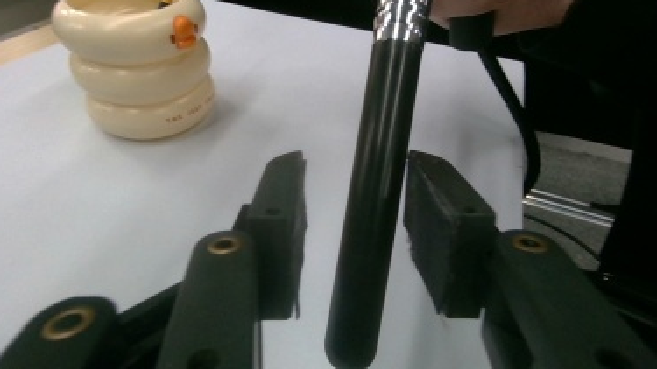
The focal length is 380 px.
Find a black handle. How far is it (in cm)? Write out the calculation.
Pixel: (377, 168)
Endpoints: (348, 200), (397, 208)
Span in the image = √((397 - 348)² + (208 - 200)²) = 50 px
Physical span ≈ 1.2 cm
Depth = focal length · physical span / span in the image = 380 · 1.2 / 50 = 9.1 cm
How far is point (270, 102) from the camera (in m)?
0.358
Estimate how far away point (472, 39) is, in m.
0.208
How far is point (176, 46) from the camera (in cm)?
26.2
